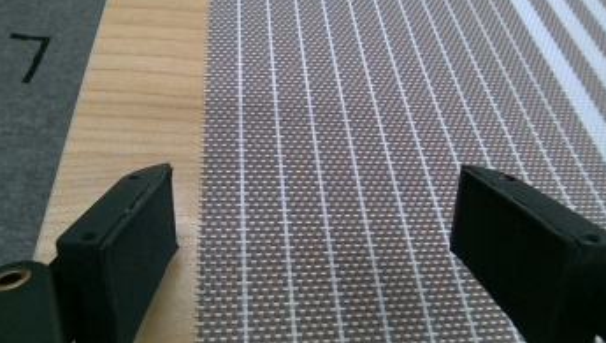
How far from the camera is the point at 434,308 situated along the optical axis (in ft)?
0.365

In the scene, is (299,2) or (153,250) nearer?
(153,250)

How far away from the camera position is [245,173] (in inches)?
4.81

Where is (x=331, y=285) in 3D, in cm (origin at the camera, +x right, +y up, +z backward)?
(0.8, -3.2, -10.9)

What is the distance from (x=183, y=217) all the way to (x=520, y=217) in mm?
85

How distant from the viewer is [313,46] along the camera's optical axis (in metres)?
0.157

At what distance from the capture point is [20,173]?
753 mm

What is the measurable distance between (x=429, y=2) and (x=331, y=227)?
0.131 m

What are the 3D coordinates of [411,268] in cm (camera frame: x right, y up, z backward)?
(3.2, -2.9, -11.6)

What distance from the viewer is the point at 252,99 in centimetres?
13.8

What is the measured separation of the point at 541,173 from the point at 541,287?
88 mm

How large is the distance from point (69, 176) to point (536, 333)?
0.405 ft

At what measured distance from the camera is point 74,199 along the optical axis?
0.355ft

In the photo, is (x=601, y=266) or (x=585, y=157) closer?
(x=601, y=266)

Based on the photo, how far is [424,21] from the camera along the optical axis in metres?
0.178

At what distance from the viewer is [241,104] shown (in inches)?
5.34

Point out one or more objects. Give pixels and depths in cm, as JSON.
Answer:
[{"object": "weave", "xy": [401, 113], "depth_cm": 14.7}]
